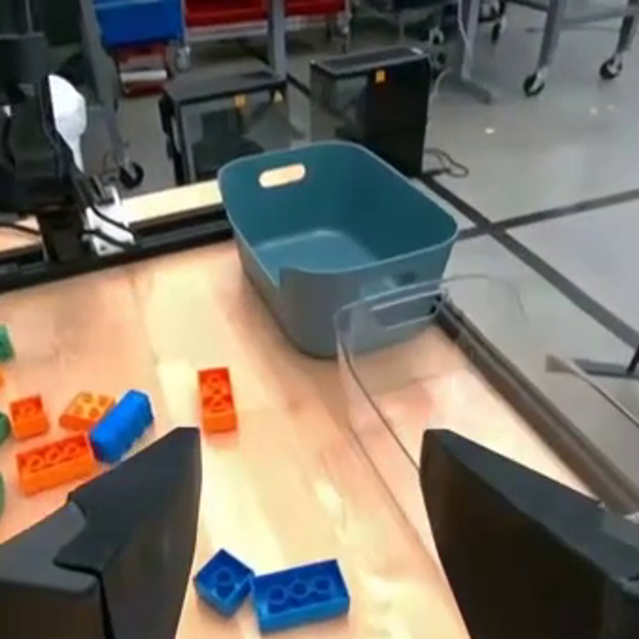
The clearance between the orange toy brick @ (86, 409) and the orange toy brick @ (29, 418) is 0.9 cm.
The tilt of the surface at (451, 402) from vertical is 90 degrees.
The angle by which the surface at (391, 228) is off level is 82 degrees.
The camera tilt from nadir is 52 degrees.
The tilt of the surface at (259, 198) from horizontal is 82 degrees.
